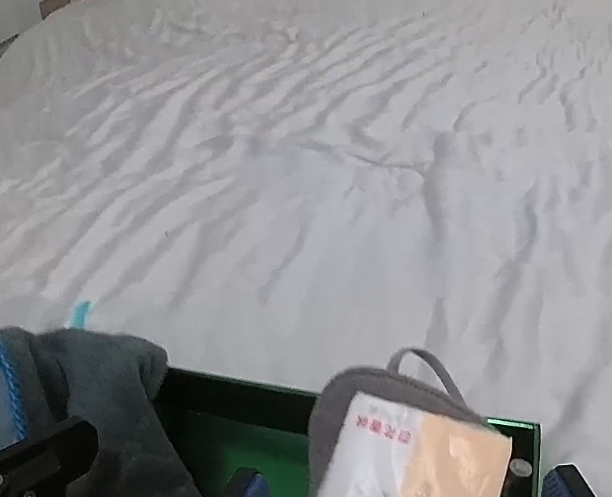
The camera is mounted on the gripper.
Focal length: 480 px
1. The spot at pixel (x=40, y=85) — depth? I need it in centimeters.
74.2 cm
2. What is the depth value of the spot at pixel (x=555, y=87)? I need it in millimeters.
385 mm
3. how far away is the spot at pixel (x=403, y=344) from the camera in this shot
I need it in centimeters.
17.4 cm
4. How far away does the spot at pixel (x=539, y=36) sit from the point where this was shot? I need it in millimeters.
495 mm
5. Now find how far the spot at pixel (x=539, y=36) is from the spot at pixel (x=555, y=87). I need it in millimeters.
161 mm
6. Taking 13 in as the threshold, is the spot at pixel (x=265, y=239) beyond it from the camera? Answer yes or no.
No
